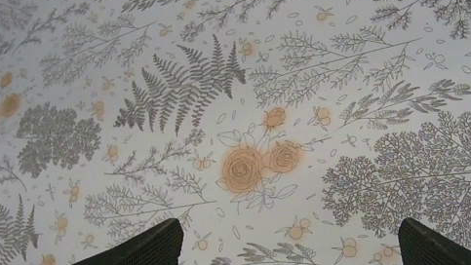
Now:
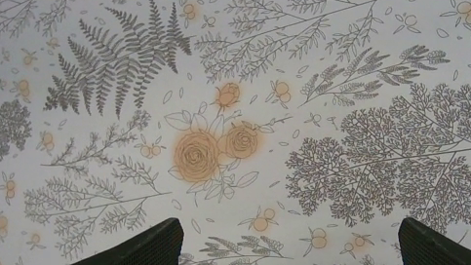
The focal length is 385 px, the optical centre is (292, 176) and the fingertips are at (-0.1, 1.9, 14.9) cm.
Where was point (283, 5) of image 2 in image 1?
[327, 45]
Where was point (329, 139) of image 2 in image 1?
[363, 158]
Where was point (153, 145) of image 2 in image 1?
[204, 159]
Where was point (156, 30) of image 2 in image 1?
[217, 63]
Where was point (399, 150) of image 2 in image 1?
[427, 169]
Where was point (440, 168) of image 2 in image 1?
[465, 186]
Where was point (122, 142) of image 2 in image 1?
[177, 155]
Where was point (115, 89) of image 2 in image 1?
[177, 110]
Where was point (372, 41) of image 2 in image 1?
[405, 75]
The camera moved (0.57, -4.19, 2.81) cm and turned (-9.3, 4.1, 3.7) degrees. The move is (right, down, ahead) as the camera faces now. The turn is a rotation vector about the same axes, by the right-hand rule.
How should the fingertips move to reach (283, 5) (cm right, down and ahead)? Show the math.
Same point in image 1: (327, 45)
Lens distortion: small
With the camera's turn undone = (327, 45) rotated by (9.3, -4.1, -3.7) degrees = (290, -30)
Disparity in y = -30 − 5 = -35 px
Pixels from centre = -30 − 176 = -206 px
Depth = (focal length × move down − pixels from centre × move ahead) / disparity = (385 × (-4.19) − (-206) × 2.81) / (-35) = (-1613.15 − (-578.86)) / (-35) = -1034.29 / (-35) = 29.6 cm
Right of the camera = (x − centre x) × depth / focal length = (283 − 292) × 29.6 / 385 = -0.7 cm
Down from the camera = (y − centre y) × depth / focal length = (5 − 176) × 29.6 / 385 = -13.1 cm
From the fingertips = (right, down, depth) − fingertips = (-0.7, -13.1, 29.6) − (-0.1, 1.9, 14.9) = (-0.6, -15.0, 14.7) cm
Between the fingers? no
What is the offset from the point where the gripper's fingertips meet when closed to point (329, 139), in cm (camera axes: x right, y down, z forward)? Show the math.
Same point in image 1: (363, 158)
Lens distortion: small
With the camera's turn undone = (363, 158) rotated by (9.3, -4.1, -3.7) degrees = (333, 91)
Disparity in y = 91 − 139 = -48 px
Pixels from centre = 91 − 176 = -85 px
Depth = (focal length × move down − pixels from centre × move ahead) / disparity = (385 × (-4.19) − (-85) × 2.81) / (-48) = (-1613.15 − (-238.85)) / (-48) = -1374.3 / (-48) = 28.6 cm
Right of the camera = (x − centre x) × depth / focal length = (329 − 292) × 28.6 / 385 = 2.7 cm
Down from the camera = (y − centre y) × depth / focal length = (139 − 176) × 28.6 / 385 = -2.7 cm
From the fingertips = (right, down, depth) − fingertips = (2.7, -2.7, 28.6) − (-0.1, 1.9, 14.9) = (2.8, -4.6, 13.7) cm
Between the fingers? no
